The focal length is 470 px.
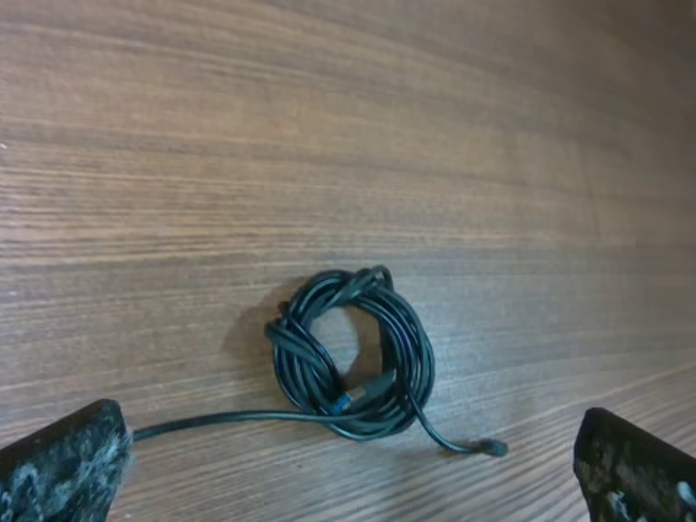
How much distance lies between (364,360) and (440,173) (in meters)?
0.143

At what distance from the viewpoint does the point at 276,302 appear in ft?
0.774

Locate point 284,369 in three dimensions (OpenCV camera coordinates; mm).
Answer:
(-29, 49, 215)

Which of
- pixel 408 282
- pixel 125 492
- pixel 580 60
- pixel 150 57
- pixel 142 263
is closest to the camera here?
pixel 125 492

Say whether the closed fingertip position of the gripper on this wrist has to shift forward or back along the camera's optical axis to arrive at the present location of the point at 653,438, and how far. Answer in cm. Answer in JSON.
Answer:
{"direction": "back", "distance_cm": 1.9}

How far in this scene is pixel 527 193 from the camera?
37.0 centimetres

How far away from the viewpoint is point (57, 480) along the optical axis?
0.244 feet

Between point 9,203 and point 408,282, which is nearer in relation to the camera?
point 9,203

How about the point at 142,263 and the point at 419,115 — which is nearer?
the point at 142,263

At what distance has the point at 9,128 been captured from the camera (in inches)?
7.63

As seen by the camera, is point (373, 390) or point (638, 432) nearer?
point (638, 432)

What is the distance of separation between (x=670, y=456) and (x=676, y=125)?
645mm

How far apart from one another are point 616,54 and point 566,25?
0.095m

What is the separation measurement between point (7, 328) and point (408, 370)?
0.173 metres

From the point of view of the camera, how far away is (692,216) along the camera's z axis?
1.732ft

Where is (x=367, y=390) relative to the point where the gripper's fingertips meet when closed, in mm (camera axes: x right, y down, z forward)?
(8, 24, 115)

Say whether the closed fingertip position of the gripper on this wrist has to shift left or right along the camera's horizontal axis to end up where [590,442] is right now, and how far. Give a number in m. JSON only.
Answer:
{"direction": "right", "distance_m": 0.047}

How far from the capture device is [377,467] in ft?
0.794

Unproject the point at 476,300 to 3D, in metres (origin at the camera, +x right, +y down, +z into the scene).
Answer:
(0.085, 0.026, 0.310)

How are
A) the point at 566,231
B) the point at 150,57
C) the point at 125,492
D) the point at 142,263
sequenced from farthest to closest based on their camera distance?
the point at 566,231
the point at 150,57
the point at 142,263
the point at 125,492

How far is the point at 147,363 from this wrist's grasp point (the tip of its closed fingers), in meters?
0.135

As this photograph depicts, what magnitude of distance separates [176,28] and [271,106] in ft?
0.200

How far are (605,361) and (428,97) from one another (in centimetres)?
24.9

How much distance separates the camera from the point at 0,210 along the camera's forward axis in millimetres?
185

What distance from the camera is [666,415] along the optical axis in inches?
15.62

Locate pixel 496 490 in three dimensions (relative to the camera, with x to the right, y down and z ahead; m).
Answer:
(0.090, 0.139, 0.280)

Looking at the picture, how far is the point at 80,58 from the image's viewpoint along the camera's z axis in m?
0.216
